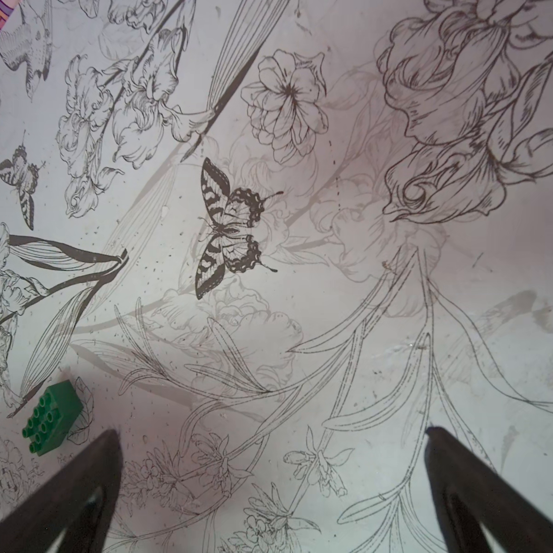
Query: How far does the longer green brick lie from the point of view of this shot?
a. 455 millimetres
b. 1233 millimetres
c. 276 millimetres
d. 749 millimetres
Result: c
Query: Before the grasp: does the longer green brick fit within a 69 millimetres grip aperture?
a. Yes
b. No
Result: a
